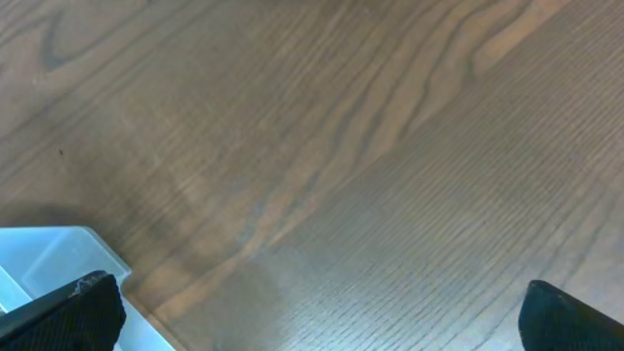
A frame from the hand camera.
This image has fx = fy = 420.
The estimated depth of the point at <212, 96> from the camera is 36.0 cm.
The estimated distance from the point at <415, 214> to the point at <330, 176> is 7.5 cm.
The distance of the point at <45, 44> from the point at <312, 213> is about 29.1 cm.
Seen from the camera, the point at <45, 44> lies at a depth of 38.0 cm.
